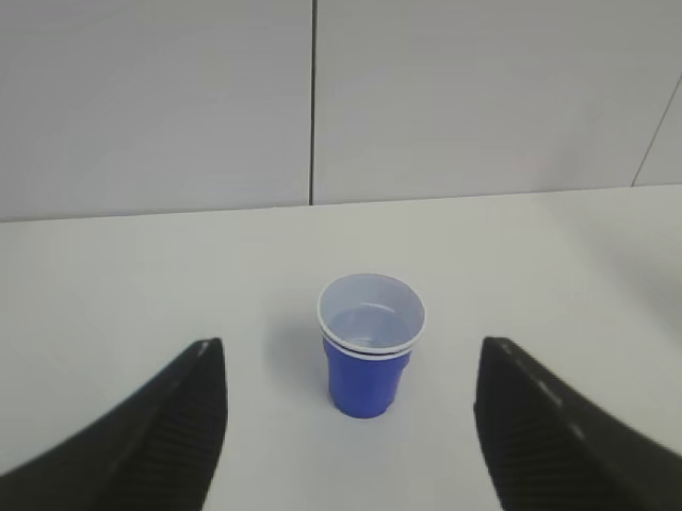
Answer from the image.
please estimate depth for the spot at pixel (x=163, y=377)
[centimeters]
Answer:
9.7
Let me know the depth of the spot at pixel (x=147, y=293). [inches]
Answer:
17.4
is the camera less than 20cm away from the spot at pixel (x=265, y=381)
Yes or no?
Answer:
no
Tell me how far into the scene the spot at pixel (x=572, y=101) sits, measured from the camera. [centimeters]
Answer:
55.2
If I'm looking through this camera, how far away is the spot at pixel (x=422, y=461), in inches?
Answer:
13.2
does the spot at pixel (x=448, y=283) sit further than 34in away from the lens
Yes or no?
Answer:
no
